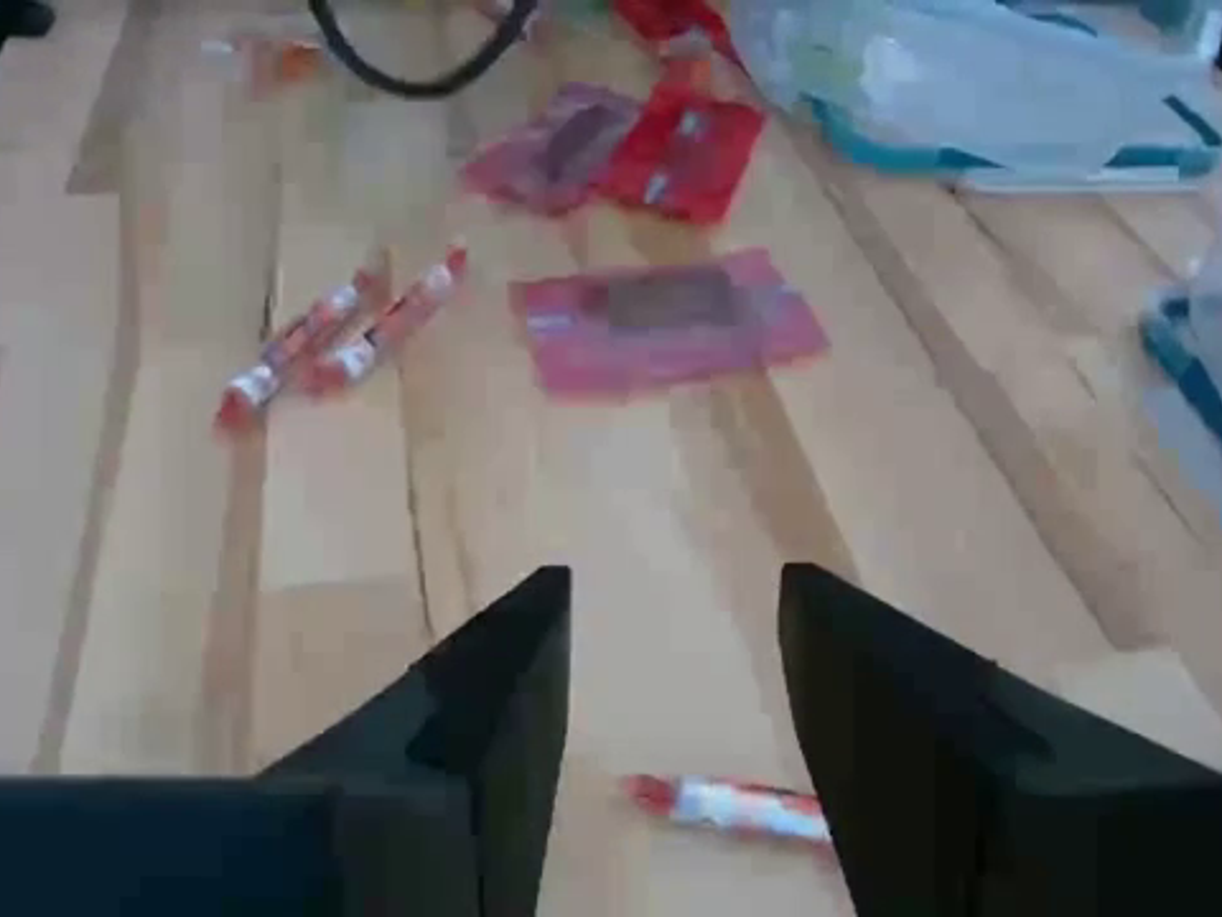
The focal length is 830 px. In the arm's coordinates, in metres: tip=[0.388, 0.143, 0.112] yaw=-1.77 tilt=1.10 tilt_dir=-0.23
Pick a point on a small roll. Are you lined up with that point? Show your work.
Small roll: at (724, 808)
Where the gripper would land, going straight down: (619, 871)
Gap right in the image ≈ 0.025 m
Gap up in the image ≈ 0.013 m
Image right, in the arm's axes = (cos(yaw), sin(yaw)) = (cos(-1.77), sin(-1.77)) = (-0.198, -0.980)
Image up, in the arm's axes = (-sin(yaw), cos(yaw)) = (0.980, -0.198)
Move = gap right × image right + gap up × image up = 0.025 × (-0.198, -0.980) + 0.013 × (0.980, -0.198) = (0.008, -0.027) m
Goal = tip + move = (0.388, 0.143) + (0.008, -0.027) = (0.396, 0.116) m
Distance to move = √(0.008² + (-0.027)²) = 0.028 m
Lined up (within 0.02 m)? 0.028 ≥ 0.02, so no
